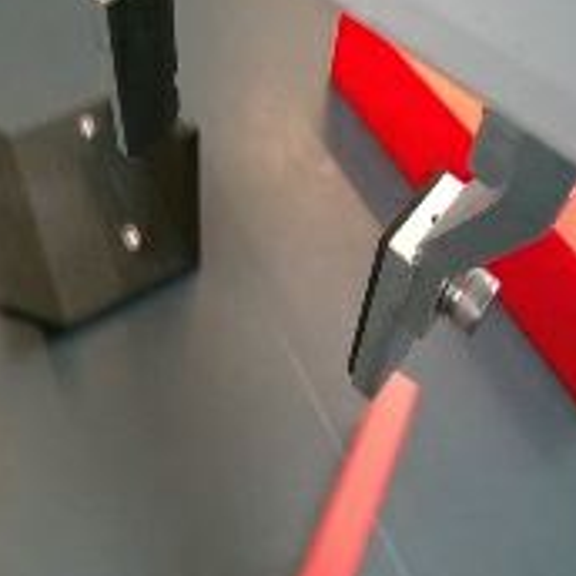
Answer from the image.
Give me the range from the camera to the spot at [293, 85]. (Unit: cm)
About 37.4 cm.

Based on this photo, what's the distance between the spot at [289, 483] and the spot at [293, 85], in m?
About 0.219 m.

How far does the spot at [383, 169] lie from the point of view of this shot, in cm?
About 34.5 cm.

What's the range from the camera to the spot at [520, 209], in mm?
About 93 mm.

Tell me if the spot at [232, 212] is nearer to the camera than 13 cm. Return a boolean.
False

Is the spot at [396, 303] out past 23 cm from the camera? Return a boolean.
False

